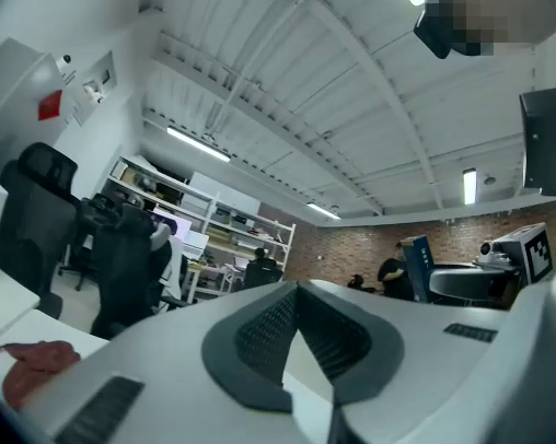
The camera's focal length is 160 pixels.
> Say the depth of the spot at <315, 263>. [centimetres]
673.1 cm
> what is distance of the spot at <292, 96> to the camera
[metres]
2.086 m
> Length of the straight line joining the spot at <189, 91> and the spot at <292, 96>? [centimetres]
200.2 cm
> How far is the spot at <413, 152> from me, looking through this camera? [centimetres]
230.4 cm
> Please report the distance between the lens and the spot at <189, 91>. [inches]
93.2 in
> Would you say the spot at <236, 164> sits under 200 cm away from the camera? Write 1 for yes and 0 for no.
0
